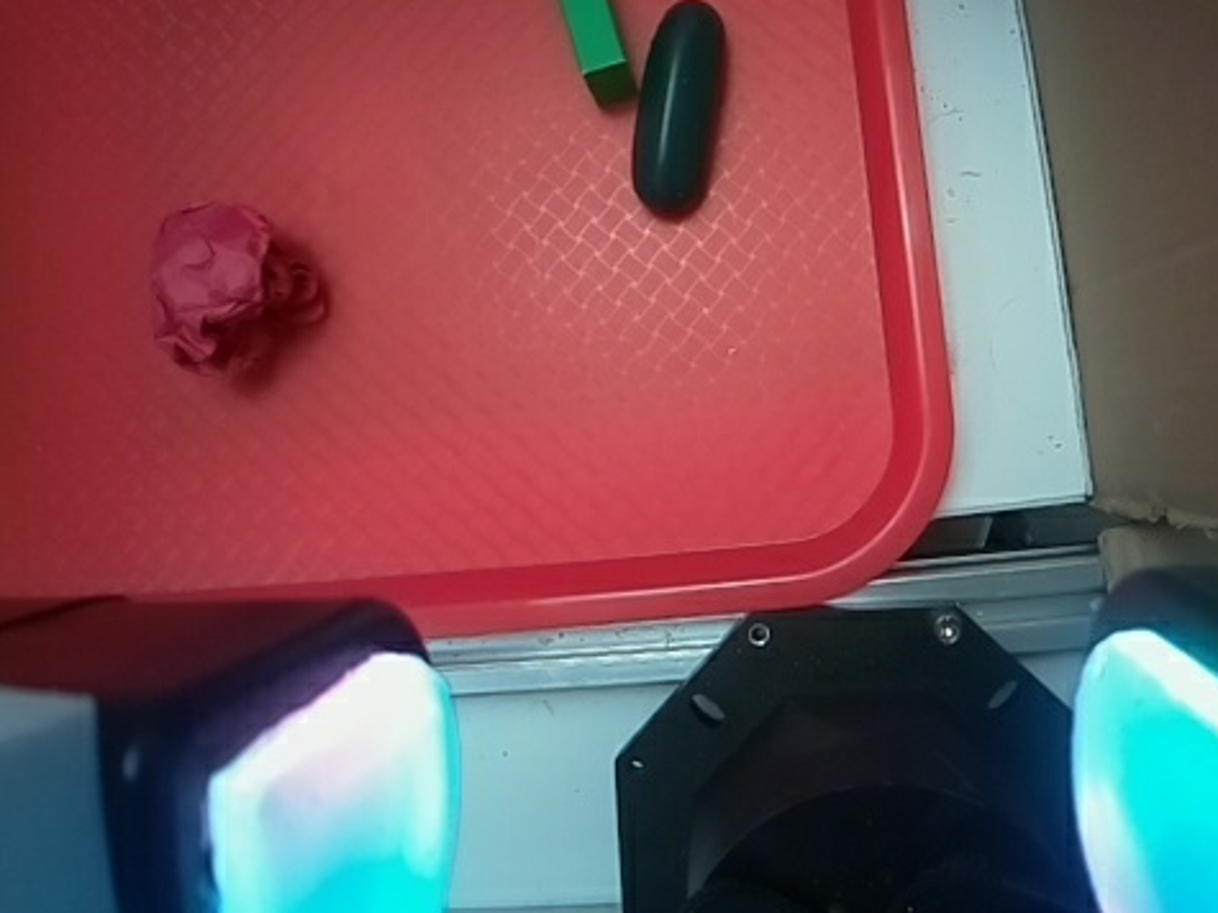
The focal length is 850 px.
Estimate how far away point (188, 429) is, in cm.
29.4
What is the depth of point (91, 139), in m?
0.30
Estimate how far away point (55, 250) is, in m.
0.30
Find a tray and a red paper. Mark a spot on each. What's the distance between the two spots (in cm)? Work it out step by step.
Tray: at (729, 388), depth ~ 29.3 cm
Red paper: at (221, 291), depth ~ 26.7 cm
Difference in the image plane ~ 16.7 cm
Depth difference = 29.3 - 26.7 = 2.6 cm
Total distance = sqrt(difference in the image plane**2 + depth difference**2) = sqrt(16.7**2 + 2.6**2) = 16.9 cm
